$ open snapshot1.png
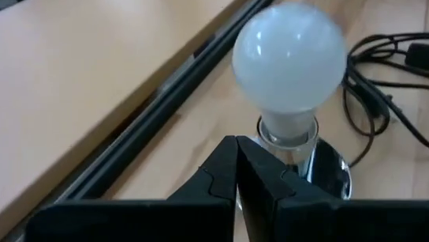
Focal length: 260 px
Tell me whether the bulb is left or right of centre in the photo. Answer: right
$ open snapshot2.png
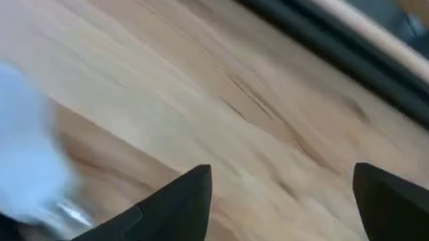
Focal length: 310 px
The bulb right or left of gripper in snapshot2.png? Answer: left
